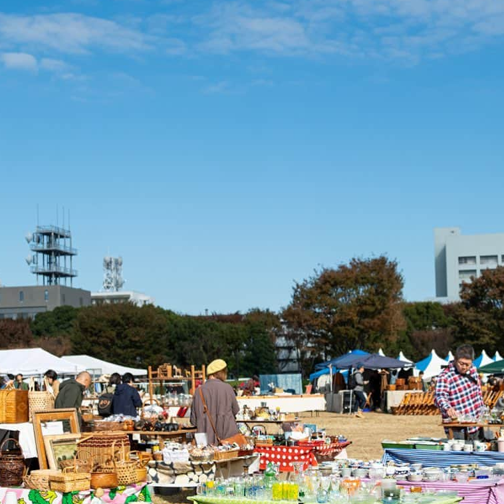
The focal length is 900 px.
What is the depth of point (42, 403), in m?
8.797
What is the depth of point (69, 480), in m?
7.227
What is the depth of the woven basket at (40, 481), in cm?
737.5
